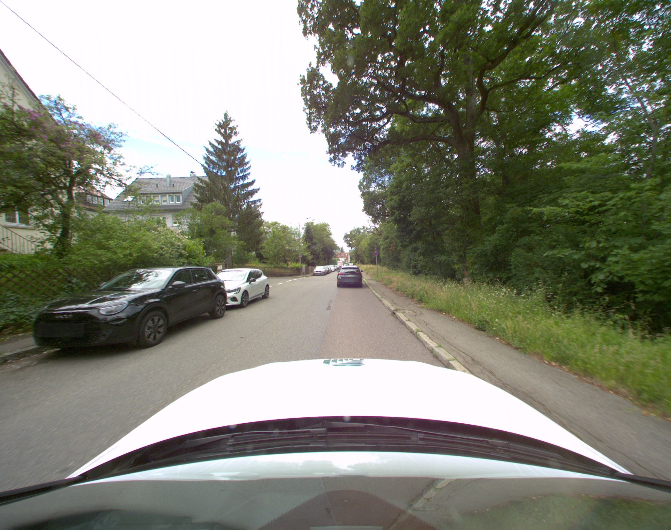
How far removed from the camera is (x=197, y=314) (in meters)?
6.37

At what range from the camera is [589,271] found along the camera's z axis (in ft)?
21.1

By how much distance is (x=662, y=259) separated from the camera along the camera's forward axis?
4.83 meters

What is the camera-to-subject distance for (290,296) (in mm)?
12588

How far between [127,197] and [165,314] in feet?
20.7

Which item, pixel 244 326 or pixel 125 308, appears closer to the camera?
pixel 125 308

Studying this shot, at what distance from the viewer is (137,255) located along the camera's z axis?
933 cm

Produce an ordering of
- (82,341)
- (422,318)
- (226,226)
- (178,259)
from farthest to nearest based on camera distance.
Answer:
(226,226)
(178,259)
(422,318)
(82,341)

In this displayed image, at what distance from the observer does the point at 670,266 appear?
4.79 meters

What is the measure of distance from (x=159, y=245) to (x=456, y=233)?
41.8ft

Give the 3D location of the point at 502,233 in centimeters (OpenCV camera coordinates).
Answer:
(679, -123, 1050)

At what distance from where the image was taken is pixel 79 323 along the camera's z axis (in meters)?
4.08

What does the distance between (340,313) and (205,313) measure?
12.5ft

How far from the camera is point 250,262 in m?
34.0

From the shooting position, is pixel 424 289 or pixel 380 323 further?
pixel 424 289

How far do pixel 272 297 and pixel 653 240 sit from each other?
484 inches

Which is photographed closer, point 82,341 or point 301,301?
point 82,341

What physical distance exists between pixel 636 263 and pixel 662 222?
2.55 feet

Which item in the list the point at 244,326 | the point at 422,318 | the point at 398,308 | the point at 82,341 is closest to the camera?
the point at 82,341

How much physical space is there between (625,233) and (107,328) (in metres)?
11.3

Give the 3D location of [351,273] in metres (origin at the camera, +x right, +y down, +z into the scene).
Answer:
(0.70, 0.64, 16.13)

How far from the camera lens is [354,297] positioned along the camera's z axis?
11.7 metres

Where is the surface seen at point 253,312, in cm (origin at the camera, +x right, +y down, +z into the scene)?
(-286, 159, 831)
